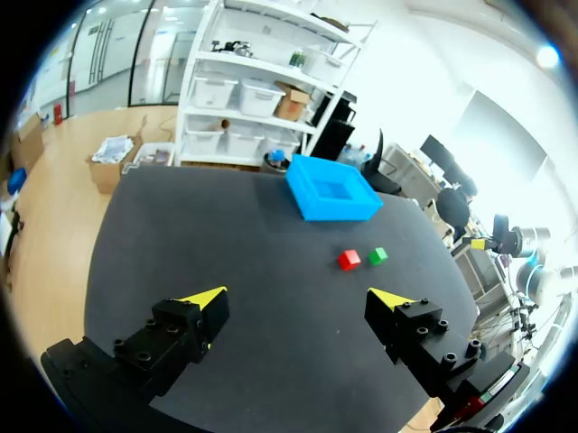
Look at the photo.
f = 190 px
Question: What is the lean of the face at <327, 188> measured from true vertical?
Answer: 86°

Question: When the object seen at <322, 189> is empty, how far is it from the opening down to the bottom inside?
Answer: 2.7 inches

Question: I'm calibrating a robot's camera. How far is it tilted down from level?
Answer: 42°

